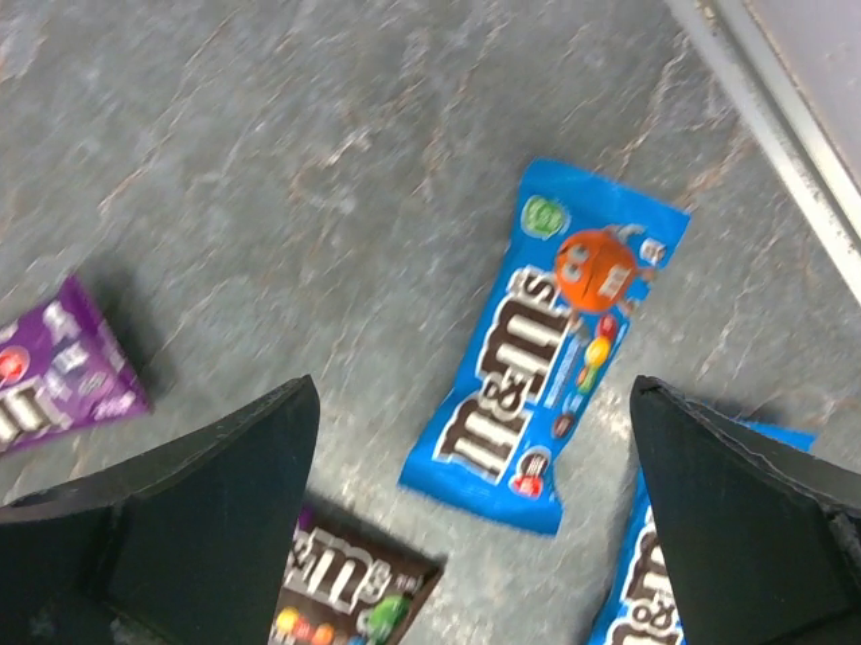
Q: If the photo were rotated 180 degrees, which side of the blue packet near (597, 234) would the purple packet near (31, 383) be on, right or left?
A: right
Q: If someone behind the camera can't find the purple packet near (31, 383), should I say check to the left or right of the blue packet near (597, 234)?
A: left
